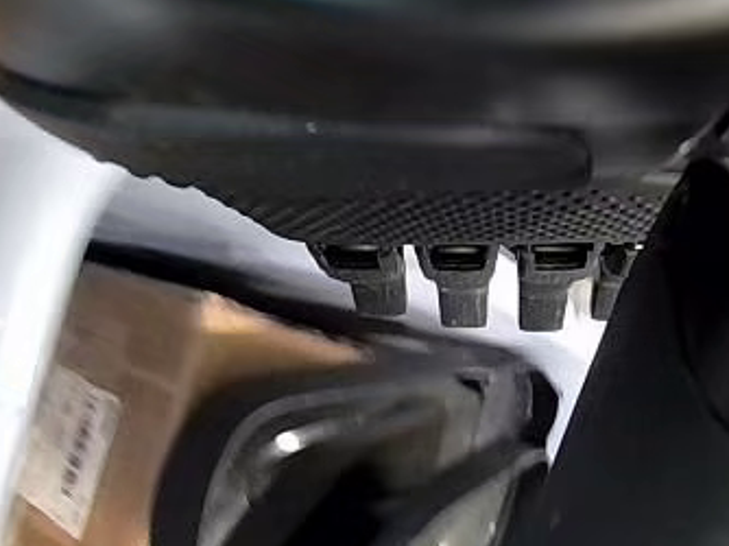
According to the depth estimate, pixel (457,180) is 7 cm from the camera.
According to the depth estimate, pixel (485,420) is 40 cm from the camera.
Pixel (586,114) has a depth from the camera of 5 cm.
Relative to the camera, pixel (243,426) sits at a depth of 29 cm.
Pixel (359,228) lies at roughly 10 cm from the camera.
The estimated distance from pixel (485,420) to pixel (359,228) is 33 cm.
